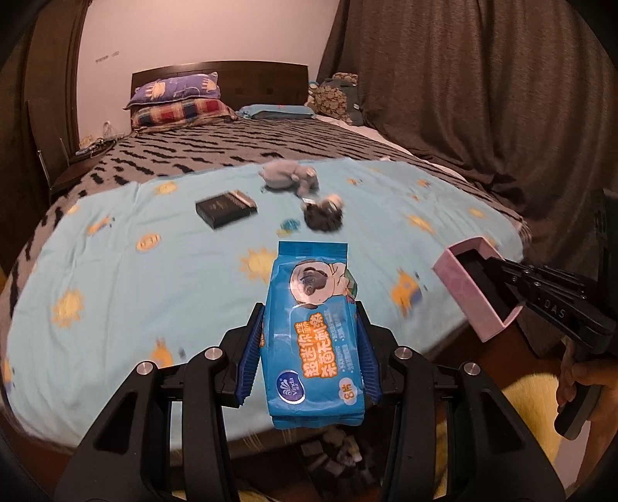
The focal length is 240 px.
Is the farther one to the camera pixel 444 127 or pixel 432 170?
pixel 444 127

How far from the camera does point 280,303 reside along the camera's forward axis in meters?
0.11

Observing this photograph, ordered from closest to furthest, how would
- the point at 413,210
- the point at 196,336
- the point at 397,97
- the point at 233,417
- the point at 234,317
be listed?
the point at 233,417, the point at 196,336, the point at 234,317, the point at 413,210, the point at 397,97

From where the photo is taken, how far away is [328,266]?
0.418ft

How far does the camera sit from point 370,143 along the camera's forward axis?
112.3 centimetres

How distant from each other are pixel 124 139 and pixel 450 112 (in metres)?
1.90

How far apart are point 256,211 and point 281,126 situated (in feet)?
3.48

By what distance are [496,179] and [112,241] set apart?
145.1 centimetres

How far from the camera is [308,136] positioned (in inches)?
42.88

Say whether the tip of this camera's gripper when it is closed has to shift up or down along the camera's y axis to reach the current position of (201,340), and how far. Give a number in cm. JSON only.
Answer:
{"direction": "down", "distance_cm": 5.3}

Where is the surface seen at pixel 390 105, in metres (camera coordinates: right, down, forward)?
(0.506, -0.903, 1.244)

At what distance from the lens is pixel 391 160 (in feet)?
2.79

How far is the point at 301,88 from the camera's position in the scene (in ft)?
5.78

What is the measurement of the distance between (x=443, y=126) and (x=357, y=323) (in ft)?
4.31

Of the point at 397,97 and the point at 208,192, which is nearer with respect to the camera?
the point at 208,192

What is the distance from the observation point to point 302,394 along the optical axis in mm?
80

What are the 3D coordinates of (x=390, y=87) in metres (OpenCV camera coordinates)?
(0.515, -1.037, 1.206)

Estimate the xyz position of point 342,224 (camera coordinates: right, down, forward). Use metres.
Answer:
(0.053, -0.040, 0.389)

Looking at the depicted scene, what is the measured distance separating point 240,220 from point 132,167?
602mm

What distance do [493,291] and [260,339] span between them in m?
0.19

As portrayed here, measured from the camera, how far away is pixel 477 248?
7.65 inches

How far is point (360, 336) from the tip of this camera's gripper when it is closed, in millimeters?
42

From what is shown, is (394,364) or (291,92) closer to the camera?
(394,364)

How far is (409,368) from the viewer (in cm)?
6.6

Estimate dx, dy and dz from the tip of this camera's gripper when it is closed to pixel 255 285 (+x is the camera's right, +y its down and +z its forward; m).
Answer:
(-0.062, 0.008, 0.137)

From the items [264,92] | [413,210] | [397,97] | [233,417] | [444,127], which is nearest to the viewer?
[233,417]

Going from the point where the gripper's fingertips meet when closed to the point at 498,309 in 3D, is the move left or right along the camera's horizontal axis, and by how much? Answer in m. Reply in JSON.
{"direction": "right", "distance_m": 0.150}
